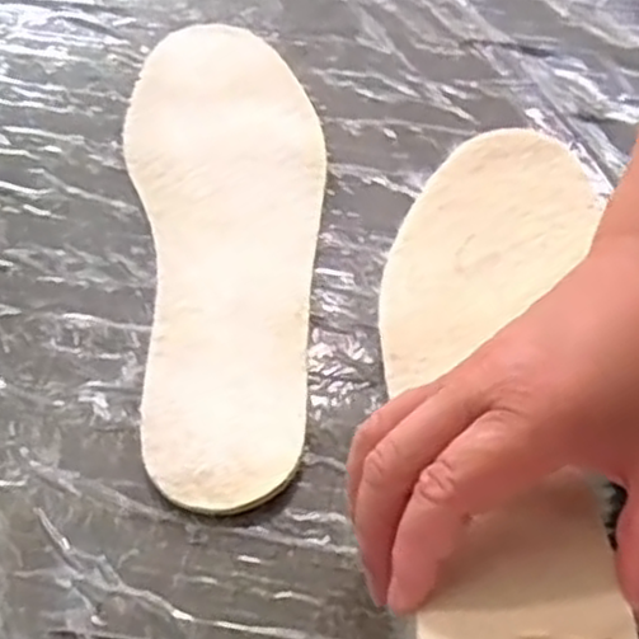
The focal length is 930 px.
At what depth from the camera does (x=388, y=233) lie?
17.18 inches

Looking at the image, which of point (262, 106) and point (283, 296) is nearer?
point (283, 296)

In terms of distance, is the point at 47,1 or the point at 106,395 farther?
the point at 47,1

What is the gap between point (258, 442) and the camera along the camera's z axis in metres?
0.360

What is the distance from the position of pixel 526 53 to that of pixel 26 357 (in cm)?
30.5

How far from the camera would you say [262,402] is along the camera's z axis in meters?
0.373

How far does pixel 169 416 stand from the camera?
36.9cm

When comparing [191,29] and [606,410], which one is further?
[191,29]

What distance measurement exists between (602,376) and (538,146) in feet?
0.636

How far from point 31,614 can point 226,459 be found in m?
0.090

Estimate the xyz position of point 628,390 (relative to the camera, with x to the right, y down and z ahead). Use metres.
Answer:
(0.089, 0.021, 0.272)

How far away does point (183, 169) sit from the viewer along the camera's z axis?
1.470 ft

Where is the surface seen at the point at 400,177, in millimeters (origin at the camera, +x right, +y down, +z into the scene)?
(39, -69, 456)

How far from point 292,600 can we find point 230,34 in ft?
1.044

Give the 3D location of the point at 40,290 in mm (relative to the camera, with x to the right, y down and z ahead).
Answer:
(-124, -13, 409)

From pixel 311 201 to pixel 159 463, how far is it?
148 mm

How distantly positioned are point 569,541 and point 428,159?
22.2cm

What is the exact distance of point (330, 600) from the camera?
1.103 feet

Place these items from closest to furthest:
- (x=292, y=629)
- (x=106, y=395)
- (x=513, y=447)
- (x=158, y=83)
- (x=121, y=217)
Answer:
(x=513, y=447)
(x=292, y=629)
(x=106, y=395)
(x=121, y=217)
(x=158, y=83)

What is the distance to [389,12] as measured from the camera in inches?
20.77

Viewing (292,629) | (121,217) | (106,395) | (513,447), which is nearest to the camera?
(513,447)

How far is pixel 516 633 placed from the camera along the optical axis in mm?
275

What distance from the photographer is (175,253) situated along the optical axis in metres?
0.417
